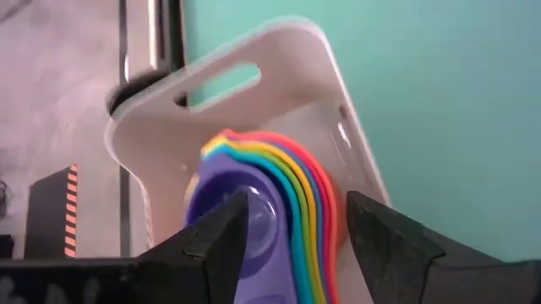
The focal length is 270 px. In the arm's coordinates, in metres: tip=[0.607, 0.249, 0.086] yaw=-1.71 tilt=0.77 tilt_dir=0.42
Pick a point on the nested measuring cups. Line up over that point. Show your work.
Nested measuring cups: at (291, 182)
Spot straight below the gripper: (298, 202)
Offset right in the picture ≈ 0.001 m
Offset up in the picture ≈ 0.007 m
Picture right, in the arm's axes = (cos(yaw), sin(yaw)) = (cos(-1.71), sin(-1.71)) = (-0.139, -0.990)
Picture up, in the arm's axes = (-sin(yaw), cos(yaw)) = (0.990, -0.139)
Move = offset right × picture right + offset up × picture up = 0.001 × (-0.139, -0.990) + 0.007 × (0.990, -0.139) = (0.007, -0.002) m
Target = tip + move = (0.607, 0.249) + (0.007, -0.002) = (0.614, 0.247) m
Length of the move = √(0.007² + (-0.002)²) = 0.007 m
Lined up before moving (within 0.02 m)? 0.007 < 0.02, so yes
